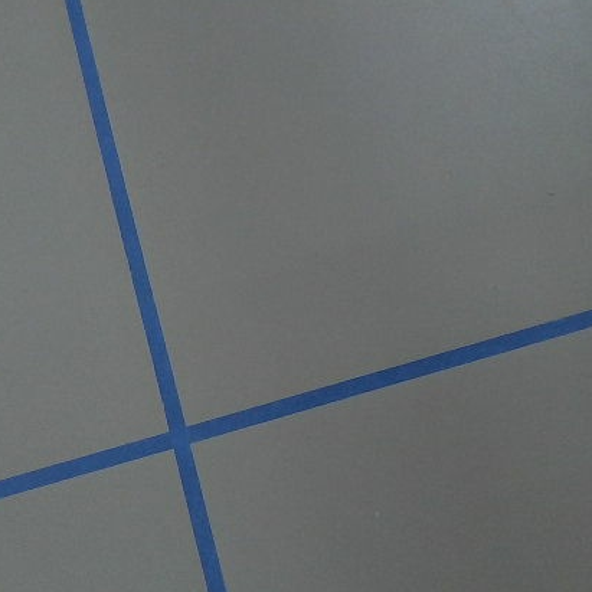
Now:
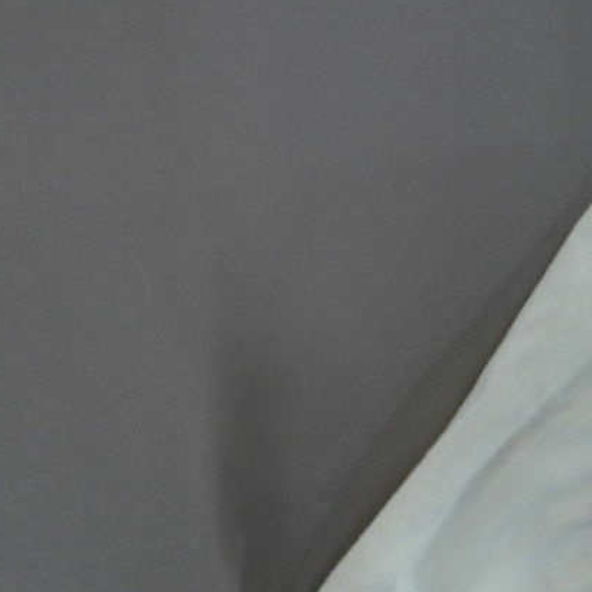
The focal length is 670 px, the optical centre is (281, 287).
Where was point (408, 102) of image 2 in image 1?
out of view
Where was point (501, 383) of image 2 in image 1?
out of view
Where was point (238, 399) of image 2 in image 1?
[568, 574]
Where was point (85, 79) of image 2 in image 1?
[482, 447]
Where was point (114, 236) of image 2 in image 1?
[504, 510]
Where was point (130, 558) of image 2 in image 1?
out of view
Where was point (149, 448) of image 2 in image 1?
out of view
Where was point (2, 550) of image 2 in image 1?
out of view
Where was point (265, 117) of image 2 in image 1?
[556, 450]
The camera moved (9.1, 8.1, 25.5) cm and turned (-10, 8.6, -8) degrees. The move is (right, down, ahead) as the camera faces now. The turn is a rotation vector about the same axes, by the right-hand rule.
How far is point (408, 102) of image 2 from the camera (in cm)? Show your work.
Same point in image 1: out of view, so can't triangulate
Estimated depth ≈ 16.5 cm
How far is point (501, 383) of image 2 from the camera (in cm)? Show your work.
Same point in image 1: out of view, so can't triangulate
Estimated depth ≈ 15.6 cm
